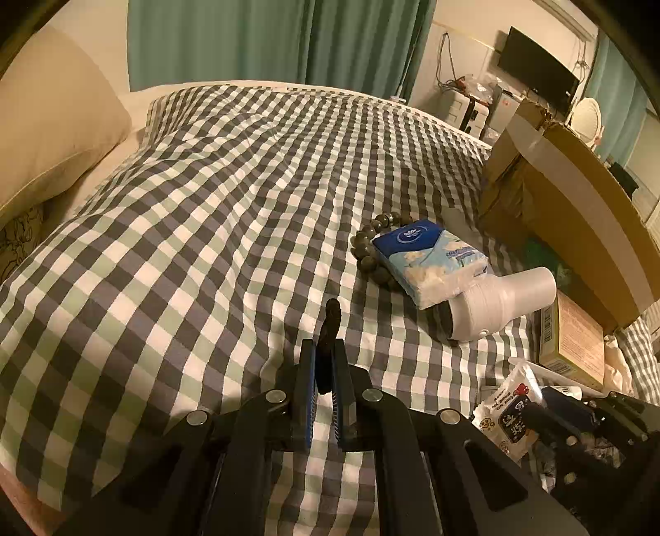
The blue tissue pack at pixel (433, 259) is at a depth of 5.5 in.
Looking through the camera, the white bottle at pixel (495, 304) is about 5.2 in away.
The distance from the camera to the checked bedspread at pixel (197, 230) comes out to 5.0 in.
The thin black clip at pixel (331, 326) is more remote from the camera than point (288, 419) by 1.6 in.
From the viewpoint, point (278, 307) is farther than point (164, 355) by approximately 2.7 in.
